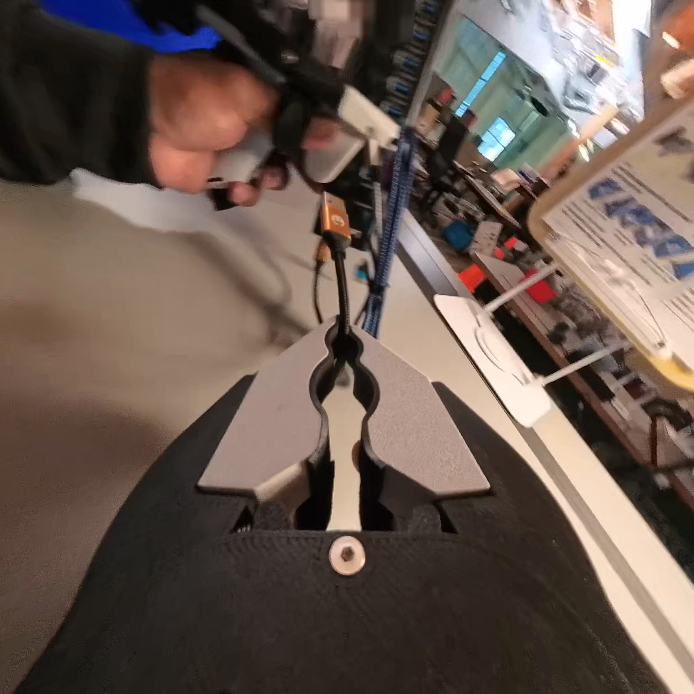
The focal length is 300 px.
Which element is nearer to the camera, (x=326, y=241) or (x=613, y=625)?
(x=613, y=625)

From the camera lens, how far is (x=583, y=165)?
437 mm

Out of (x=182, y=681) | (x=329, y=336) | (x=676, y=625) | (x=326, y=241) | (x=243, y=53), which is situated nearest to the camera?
(x=182, y=681)

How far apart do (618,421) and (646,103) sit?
224.24 inches

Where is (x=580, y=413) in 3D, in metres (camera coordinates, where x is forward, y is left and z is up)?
(1.381, -1.076, -0.309)

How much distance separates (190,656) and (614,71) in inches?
288.65

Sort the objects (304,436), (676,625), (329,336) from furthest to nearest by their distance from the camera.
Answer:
1. (676,625)
2. (329,336)
3. (304,436)

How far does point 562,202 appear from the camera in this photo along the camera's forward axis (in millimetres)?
446

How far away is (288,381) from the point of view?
95 mm

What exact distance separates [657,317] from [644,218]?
0.130 m

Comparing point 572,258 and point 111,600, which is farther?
point 572,258

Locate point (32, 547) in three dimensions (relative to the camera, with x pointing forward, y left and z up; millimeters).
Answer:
(111, 118, -75)

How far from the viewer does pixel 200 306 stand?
0.217m

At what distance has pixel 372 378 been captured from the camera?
9.8cm

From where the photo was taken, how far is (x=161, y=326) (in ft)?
0.629

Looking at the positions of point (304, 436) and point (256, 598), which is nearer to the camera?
point (256, 598)

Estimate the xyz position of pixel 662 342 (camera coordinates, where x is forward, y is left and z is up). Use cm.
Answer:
(36.1, -38.0, 0.5)

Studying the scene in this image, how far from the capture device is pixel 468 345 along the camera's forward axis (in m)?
0.433

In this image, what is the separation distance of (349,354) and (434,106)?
214.33 inches

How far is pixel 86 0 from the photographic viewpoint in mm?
285

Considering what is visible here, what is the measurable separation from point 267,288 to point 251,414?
8.04 inches

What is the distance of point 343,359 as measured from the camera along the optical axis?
0.134 metres

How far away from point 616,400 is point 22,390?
1991 mm
